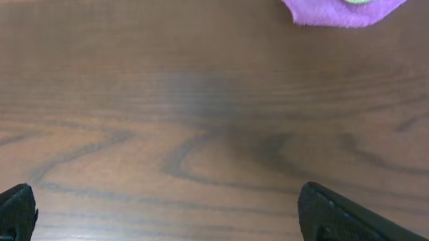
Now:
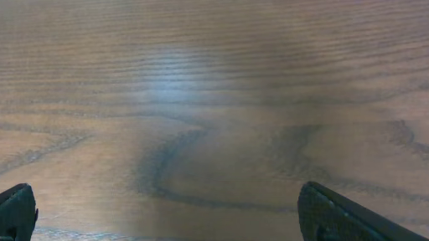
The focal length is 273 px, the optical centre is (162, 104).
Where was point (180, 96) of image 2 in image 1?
[196, 109]
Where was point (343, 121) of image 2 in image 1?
[309, 132]
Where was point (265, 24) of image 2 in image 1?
[261, 54]
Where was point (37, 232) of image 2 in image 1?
[101, 196]
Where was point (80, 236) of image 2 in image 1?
[129, 200]
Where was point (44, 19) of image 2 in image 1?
[96, 43]
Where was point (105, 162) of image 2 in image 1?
[144, 153]
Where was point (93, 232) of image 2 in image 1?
[137, 197]
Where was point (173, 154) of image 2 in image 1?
[189, 149]
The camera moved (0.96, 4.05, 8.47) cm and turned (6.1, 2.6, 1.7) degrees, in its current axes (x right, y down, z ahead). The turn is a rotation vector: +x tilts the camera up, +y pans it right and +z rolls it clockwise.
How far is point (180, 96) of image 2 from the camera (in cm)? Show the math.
In image 1: (196, 109)
Lens distortion: small
Corrected for the turn = (196, 109) rotated by (-6.1, -2.6, -1.7) degrees = (184, 137)
Parallax in y = 137 − 96 = 41 px
Pixels from centre = 137 − 104 = 33 px
Depth = (focal length × move down − pixels from centre × move ahead) ÷ parallax = (273 × 4.05 − 33 × 8.47) ÷ 41 = (1105.65 − 279.51) ÷ 41 = 826.14 ÷ 41 = 20.1 cm
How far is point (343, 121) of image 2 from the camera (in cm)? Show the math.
In image 1: (309, 132)
Lens distortion: small
Corrected for the turn = (309, 132) rotated by (-6.1, -2.6, -1.7) degrees = (297, 157)
Parallax in x = 297 − 343 = -46 px
Pixels from centre = 297 − 162 = 135 px
Depth = (focal length × move right − pixels from centre × move ahead) ÷ parallax = (273 × 0.96 − 135 × 8.47) ÷ (-46) = (262.08 − 1143.45) ÷ (-46) = -881.37 ÷ (-46) = 19.2 cm
